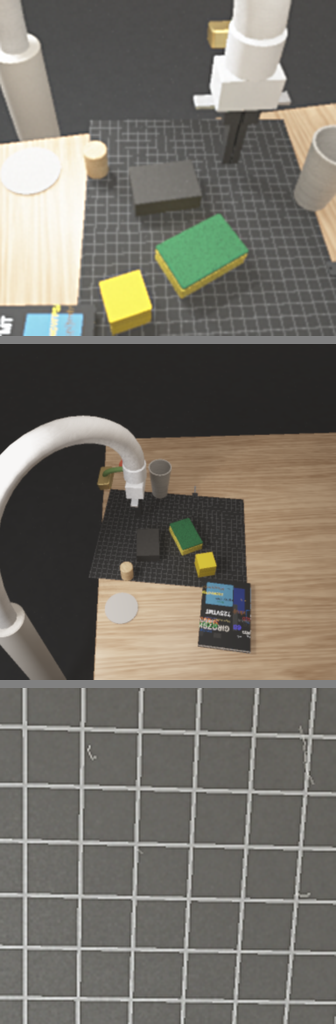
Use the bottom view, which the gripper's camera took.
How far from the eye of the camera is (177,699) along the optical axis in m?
0.165

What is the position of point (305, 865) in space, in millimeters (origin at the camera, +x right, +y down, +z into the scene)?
(37, 2, 177)

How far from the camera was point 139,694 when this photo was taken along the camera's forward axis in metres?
0.164

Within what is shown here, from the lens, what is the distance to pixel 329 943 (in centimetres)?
18.2

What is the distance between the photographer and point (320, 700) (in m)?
0.169

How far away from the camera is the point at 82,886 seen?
0.565 feet

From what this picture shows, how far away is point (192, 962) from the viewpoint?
7.07 inches

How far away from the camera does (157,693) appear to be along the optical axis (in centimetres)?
16.4

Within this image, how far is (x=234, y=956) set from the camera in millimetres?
180

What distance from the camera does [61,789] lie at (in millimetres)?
167
